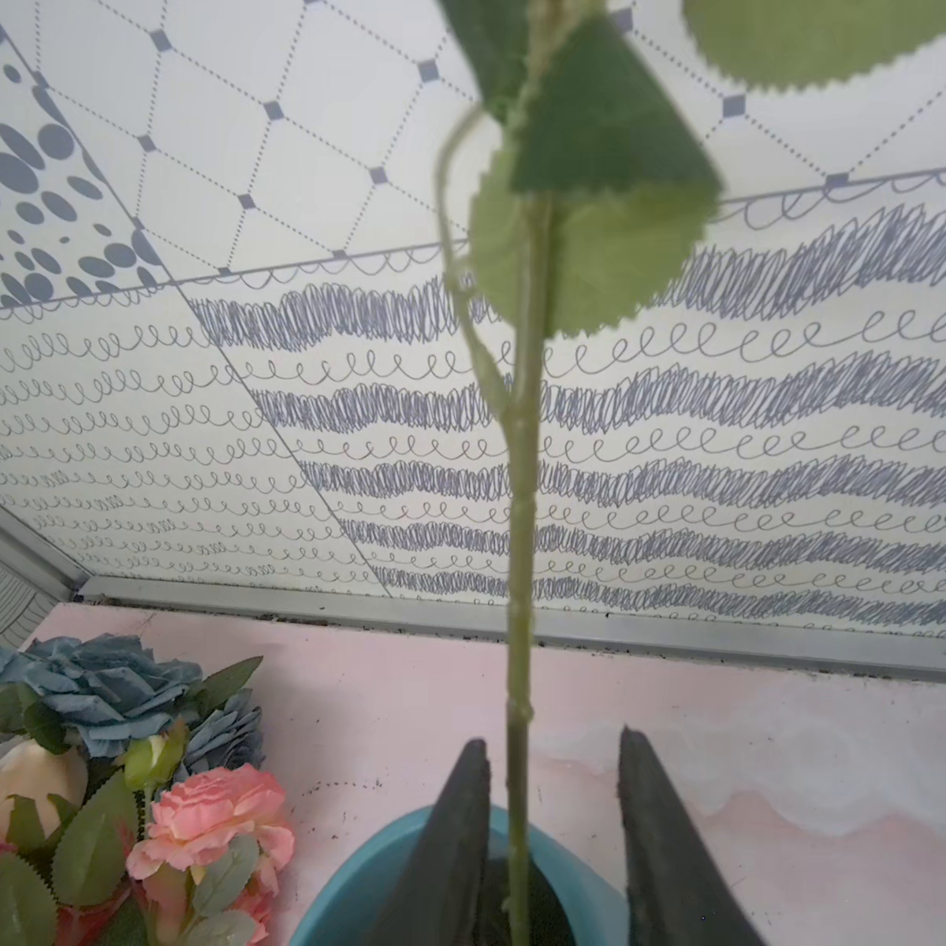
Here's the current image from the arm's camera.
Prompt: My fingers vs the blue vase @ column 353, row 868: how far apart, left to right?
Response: Best guess: 4.3 cm to the left.

